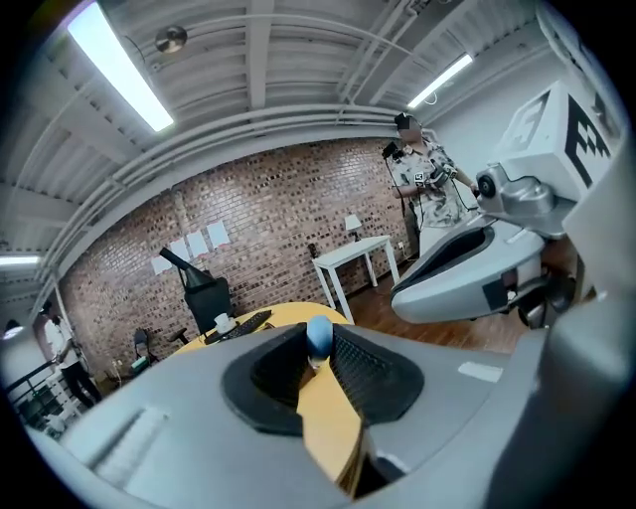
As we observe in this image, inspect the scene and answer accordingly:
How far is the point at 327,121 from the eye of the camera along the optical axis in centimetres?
178.7

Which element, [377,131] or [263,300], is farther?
[377,131]

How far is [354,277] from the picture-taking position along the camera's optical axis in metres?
2.162

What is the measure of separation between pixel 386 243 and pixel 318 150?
1678 millimetres

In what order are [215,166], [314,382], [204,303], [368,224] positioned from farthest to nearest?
[368,224]
[215,166]
[204,303]
[314,382]

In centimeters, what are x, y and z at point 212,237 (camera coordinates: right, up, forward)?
(-131.2, 19.4, 162.8)

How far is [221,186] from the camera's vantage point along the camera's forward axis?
1.646m

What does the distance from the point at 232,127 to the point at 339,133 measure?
164.9 cm

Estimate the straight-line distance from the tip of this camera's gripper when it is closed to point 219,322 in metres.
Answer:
0.848

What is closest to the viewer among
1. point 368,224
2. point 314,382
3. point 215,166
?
point 314,382

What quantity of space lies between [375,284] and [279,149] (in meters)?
2.447

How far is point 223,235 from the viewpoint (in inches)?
65.76

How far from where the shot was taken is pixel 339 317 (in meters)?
0.497

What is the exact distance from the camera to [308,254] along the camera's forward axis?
197.9 cm

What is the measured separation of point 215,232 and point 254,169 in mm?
970

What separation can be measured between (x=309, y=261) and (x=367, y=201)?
4.341 ft

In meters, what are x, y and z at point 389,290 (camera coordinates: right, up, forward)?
(0.972, -0.523, 1.908)

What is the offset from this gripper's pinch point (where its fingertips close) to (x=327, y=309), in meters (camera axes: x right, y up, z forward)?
(0.030, -0.181, 0.483)

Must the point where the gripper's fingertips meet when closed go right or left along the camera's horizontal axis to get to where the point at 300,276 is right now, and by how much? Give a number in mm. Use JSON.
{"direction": "left", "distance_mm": 239}

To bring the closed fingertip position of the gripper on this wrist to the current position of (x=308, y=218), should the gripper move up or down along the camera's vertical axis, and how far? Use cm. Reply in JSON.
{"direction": "up", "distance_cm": 51.8}

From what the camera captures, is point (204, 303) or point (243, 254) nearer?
point (204, 303)

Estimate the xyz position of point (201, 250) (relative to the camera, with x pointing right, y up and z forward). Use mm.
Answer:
(-1451, 33, 1587)

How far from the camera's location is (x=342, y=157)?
6.977 feet

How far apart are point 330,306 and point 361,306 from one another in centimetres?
44.3

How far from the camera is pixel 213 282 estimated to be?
4.432ft

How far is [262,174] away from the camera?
1.798m
